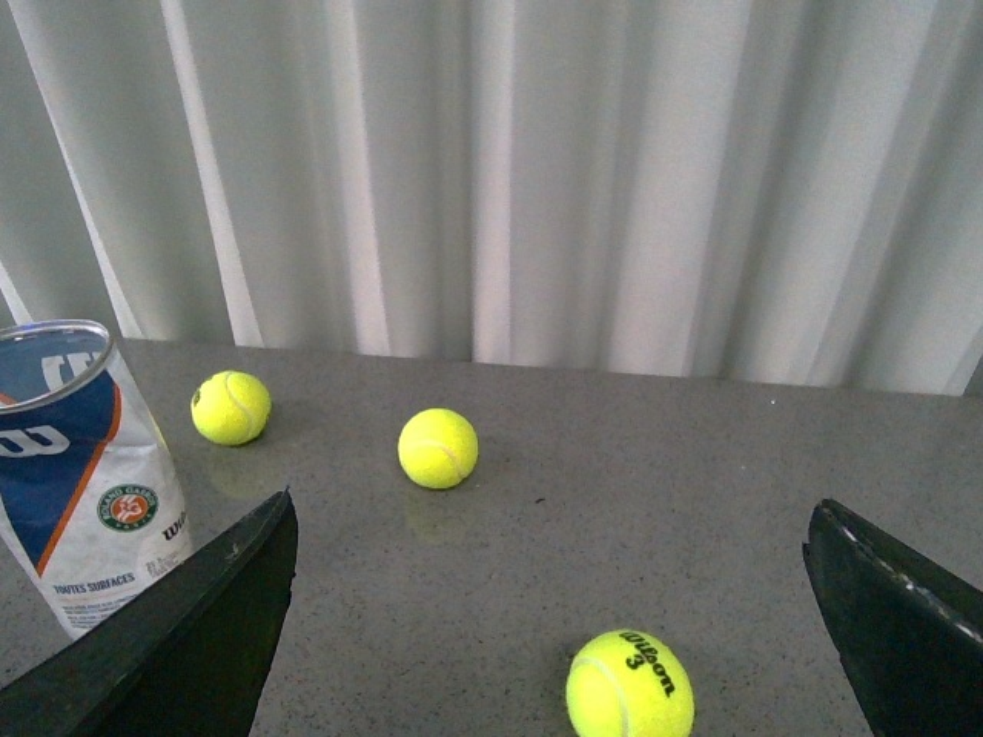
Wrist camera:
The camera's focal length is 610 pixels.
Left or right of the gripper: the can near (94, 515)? left
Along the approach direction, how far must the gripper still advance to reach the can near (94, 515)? ~15.1 centimeters
